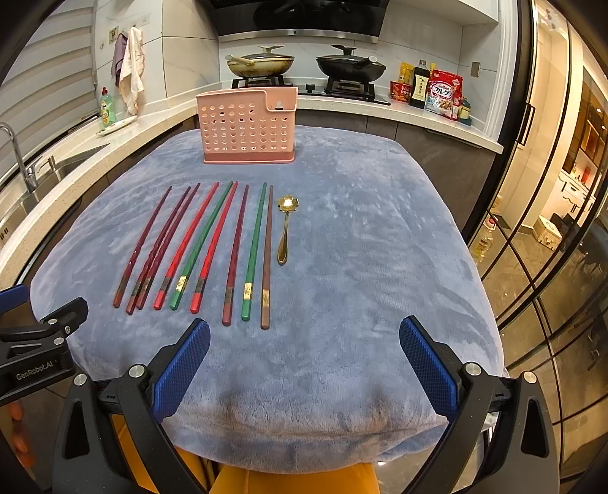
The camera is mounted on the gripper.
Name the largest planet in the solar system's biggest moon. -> Ganymede
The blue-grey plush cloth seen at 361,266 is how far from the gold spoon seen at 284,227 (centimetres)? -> That's roughly 10.7 cm.
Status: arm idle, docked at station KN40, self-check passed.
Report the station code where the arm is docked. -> KN40
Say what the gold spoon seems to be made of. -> Metal
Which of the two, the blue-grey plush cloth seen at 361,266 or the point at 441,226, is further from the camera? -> Probably the point at 441,226.
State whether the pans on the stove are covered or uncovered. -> Covered with lids
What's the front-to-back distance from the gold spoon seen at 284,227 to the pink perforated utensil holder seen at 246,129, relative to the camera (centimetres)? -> It's 7.8 cm farther away.
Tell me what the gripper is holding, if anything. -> Nothing
